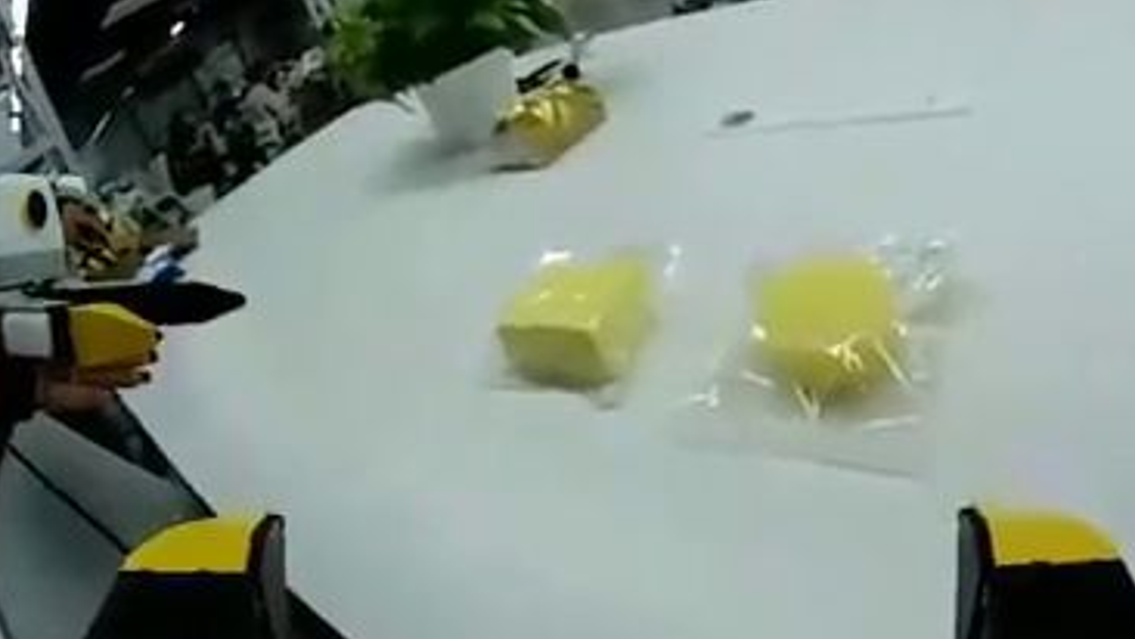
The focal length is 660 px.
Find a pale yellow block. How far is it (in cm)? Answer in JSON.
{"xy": [575, 324], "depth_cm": 39.6}
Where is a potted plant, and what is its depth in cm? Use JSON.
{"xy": [438, 29], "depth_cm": 88.0}
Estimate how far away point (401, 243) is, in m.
0.760
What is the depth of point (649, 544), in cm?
28.6
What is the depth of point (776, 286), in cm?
35.8
